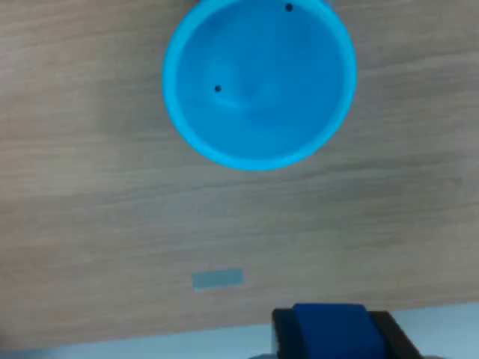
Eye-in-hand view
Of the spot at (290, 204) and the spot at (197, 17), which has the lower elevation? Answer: It's the spot at (290, 204).
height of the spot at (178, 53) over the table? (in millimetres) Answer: Its height is 73 millimetres.
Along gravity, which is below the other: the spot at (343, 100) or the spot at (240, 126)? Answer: It's the spot at (240, 126).
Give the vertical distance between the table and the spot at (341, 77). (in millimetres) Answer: Its height is 70 millimetres.
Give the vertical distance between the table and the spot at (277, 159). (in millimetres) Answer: Its height is 75 millimetres.
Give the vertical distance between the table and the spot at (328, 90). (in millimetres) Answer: Its height is 57 millimetres.
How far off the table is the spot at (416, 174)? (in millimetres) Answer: It's 0 millimetres up.
